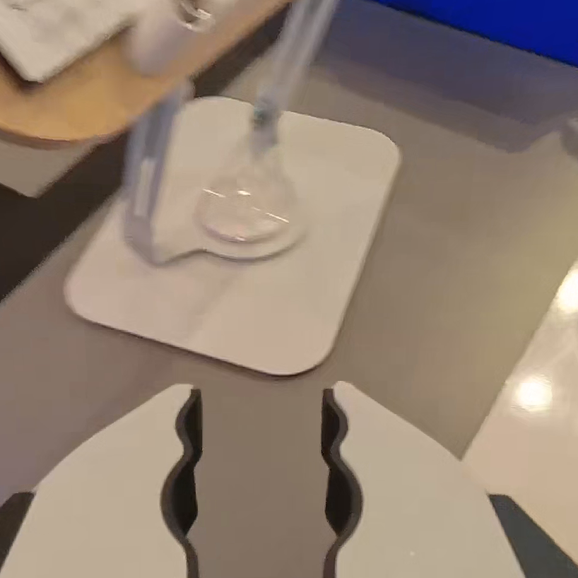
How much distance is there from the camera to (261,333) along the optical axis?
1.119ft

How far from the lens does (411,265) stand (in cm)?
38.5

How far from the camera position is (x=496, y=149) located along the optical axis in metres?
0.463

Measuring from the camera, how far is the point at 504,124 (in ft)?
1.580

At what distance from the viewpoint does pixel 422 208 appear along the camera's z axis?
419 mm

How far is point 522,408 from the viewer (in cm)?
31.4

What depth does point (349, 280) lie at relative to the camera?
1.219ft
